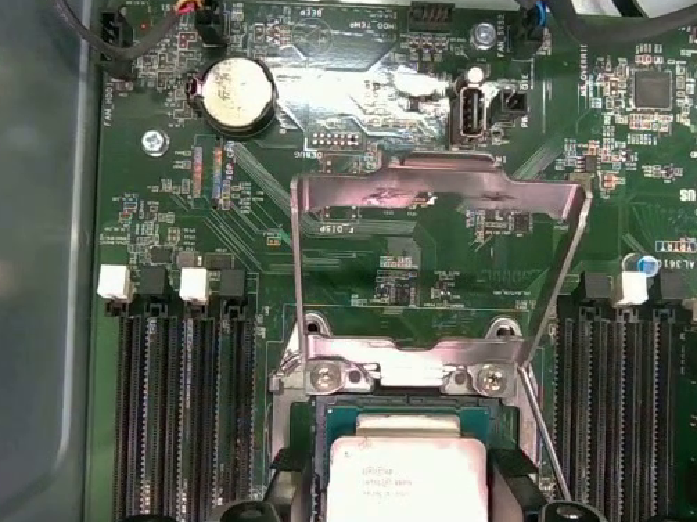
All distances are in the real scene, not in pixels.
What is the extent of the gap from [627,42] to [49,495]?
0.680ft

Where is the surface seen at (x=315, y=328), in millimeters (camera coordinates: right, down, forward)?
(-10, 20, 159)

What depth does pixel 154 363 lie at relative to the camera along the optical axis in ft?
0.512

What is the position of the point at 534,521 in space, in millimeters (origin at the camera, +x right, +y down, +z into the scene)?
(39, 55, 114)

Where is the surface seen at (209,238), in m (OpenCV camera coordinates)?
(-0.040, -0.006, 0.160)

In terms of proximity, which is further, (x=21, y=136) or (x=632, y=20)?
(x=632, y=20)

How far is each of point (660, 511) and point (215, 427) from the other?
130 millimetres

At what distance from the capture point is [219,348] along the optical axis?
0.514ft

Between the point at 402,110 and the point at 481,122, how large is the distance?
0.025m

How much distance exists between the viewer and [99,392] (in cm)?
15.7

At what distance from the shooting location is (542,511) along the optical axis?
11.1 centimetres

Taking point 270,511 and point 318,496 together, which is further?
point 318,496

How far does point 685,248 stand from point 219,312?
139 mm

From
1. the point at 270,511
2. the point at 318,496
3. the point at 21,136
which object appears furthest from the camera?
the point at 318,496

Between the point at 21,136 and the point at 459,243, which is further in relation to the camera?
the point at 459,243

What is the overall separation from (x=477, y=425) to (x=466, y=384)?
0.045 feet

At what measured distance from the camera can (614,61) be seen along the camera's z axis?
16.2cm

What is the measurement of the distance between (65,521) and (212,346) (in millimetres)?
62

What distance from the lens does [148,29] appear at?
16.1 cm

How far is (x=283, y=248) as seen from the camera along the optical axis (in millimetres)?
160

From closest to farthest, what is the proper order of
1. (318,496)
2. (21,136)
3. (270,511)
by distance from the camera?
(270,511)
(21,136)
(318,496)

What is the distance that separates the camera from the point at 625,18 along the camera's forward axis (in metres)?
0.162

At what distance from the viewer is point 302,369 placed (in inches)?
6.12
